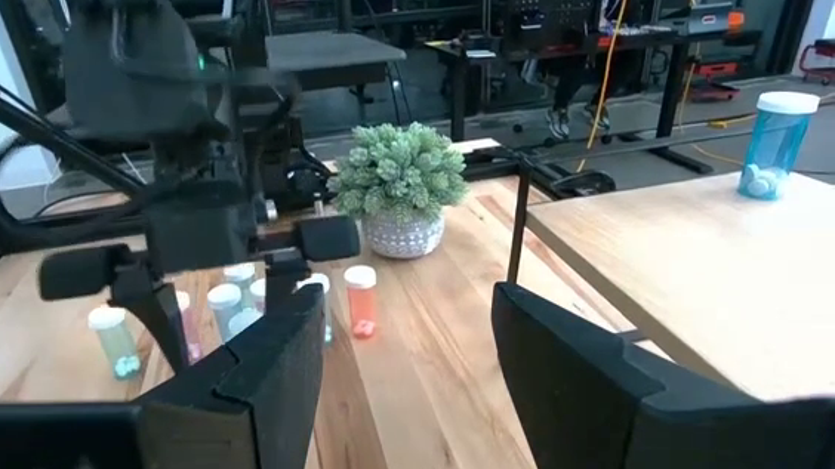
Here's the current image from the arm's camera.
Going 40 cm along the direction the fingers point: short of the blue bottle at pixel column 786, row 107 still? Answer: No.
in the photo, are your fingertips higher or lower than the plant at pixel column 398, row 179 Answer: The fingertips are lower in the photo.
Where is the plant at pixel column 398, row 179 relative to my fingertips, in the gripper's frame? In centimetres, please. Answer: It's 1.6 cm to the right, 7.6 cm down and 36.7 cm forward in the gripper's frame.
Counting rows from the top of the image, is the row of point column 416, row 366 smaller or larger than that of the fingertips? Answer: The row number is larger for point column 416, row 366.
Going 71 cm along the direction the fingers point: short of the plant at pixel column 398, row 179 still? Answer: No.
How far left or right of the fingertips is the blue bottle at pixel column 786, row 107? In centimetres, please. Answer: Looks like 25.2 cm to the right.
